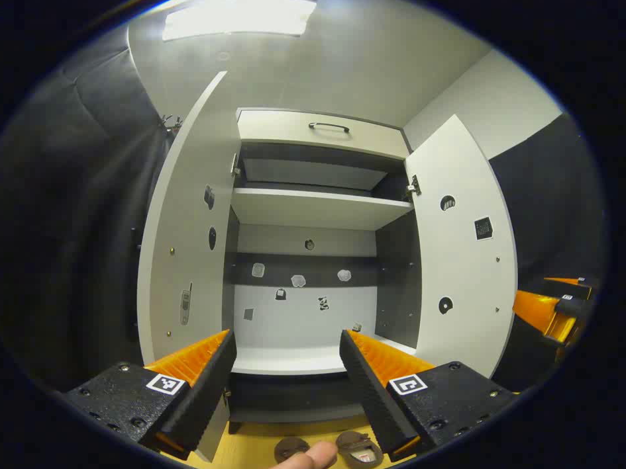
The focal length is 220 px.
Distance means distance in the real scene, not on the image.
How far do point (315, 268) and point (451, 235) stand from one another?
437 millimetres

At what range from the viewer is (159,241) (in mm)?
146

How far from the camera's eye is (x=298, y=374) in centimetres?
34.5

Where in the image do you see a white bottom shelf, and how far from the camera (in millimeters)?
[296, 360], 423 millimeters

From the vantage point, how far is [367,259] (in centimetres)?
72.7

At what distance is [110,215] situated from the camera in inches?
17.64

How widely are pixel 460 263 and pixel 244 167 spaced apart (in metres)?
0.648

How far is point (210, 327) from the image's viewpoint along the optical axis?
28.3 centimetres

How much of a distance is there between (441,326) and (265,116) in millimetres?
776

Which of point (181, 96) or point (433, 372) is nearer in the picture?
point (433, 372)

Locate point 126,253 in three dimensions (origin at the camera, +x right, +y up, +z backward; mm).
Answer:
(-636, -69, -518)

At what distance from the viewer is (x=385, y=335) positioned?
0.595 meters

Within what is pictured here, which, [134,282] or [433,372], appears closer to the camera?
[433,372]

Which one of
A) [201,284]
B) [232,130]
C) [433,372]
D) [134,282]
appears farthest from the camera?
[134,282]

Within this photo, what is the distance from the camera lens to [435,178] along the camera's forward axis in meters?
0.432

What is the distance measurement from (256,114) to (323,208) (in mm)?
391

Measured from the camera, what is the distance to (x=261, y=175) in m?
0.699

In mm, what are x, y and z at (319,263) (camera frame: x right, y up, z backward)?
(23, -109, -694)

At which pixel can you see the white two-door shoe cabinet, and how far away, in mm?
(316,216), 629 mm

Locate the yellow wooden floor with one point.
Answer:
(256, 441)
